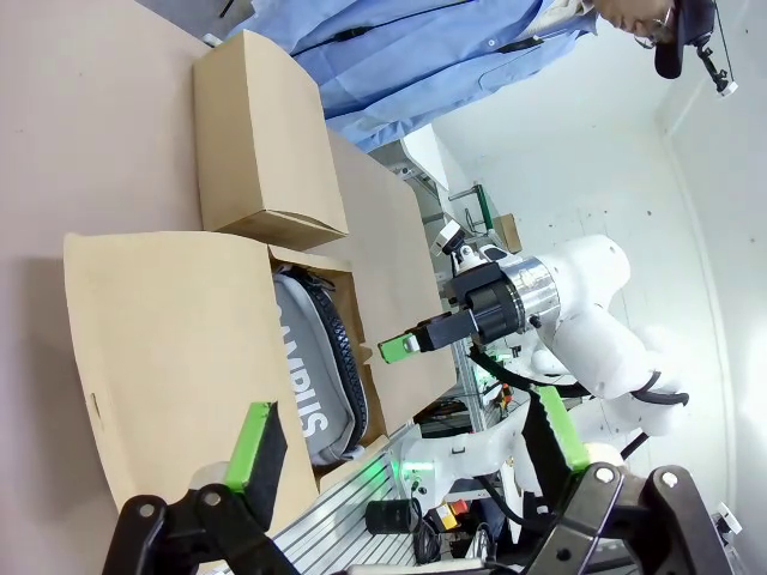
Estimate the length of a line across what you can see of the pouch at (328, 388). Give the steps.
True size ≈ 20.5 cm
Edge pixels: (303, 272), (344, 460)
Apparent size = √((344 - 303)² + (460 - 272)²) = 192 px
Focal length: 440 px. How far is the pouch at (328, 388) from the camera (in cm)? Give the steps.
Depth = focal length · true size / apparent size = 440 · 20.5 / 192 = 47.0 cm
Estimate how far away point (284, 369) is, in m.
0.379
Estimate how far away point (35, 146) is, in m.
0.256
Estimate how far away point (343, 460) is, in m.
0.436
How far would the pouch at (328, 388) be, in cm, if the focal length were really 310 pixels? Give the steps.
Depth = focal length · true size / apparent size = 310 · 20.5 / 192 = 33.1 cm
